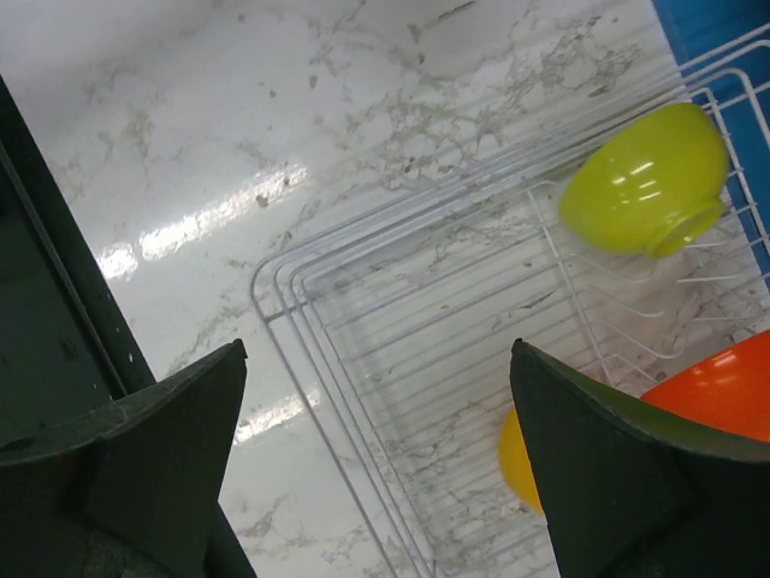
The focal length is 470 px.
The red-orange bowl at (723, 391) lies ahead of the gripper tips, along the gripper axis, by 5.7 centimeters.
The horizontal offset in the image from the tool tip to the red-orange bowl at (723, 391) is 21.4 centimeters right.
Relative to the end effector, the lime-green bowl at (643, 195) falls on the right.
